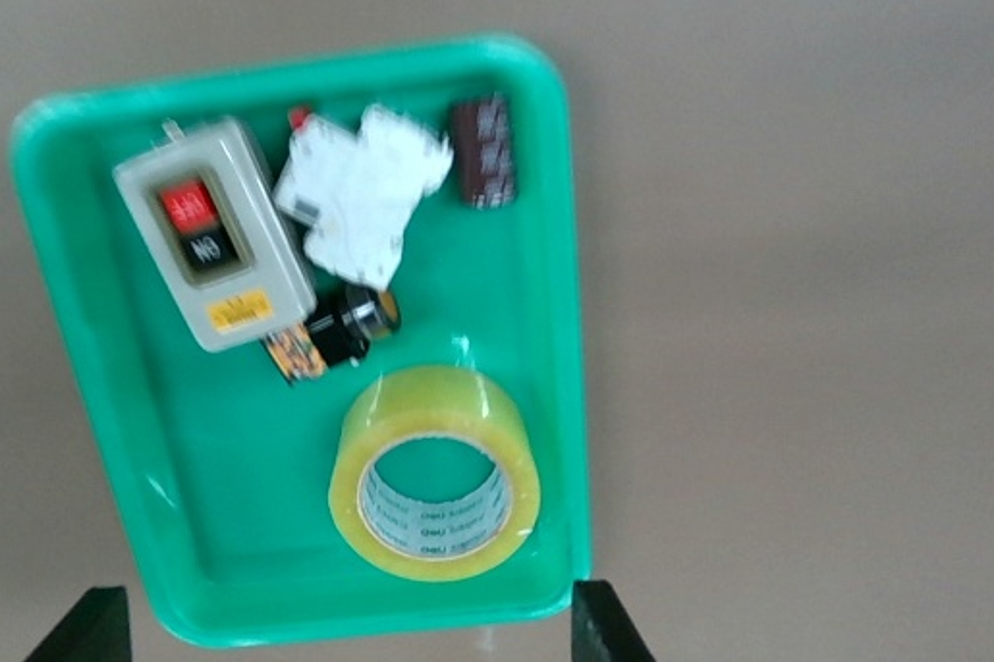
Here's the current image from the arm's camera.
the tape @ x=454, y=539 lateral displacement relative to the gripper ... Right by 4.0 centimetres.
approach-axis distance from fingertips to the tape @ x=454, y=539 ... 24.9 centimetres.
the green tray @ x=217, y=452 from gripper fingertips ... 29.4 centimetres.
